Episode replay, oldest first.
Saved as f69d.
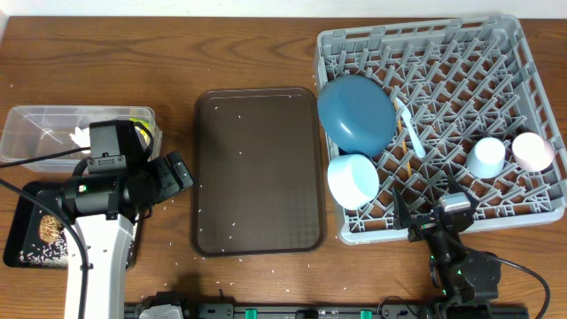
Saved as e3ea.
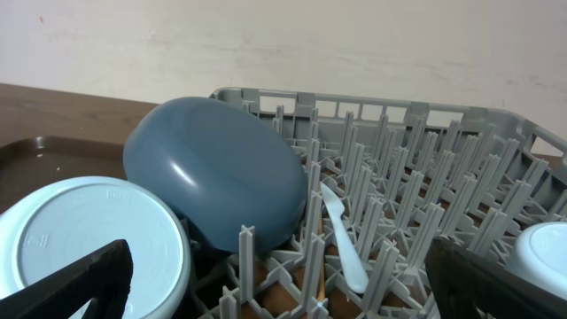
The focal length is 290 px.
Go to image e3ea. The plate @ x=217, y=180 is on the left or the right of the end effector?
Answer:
left
